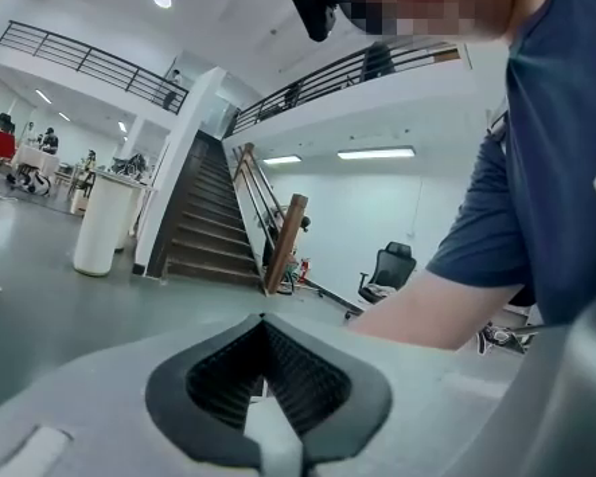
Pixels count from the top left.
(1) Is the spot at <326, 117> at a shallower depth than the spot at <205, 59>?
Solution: yes
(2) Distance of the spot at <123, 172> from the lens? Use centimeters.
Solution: Roughly 219 centimetres.
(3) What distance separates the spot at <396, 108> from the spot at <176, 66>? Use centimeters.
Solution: Around 679 centimetres.
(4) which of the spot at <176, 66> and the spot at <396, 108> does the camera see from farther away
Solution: The spot at <176, 66> is further away.
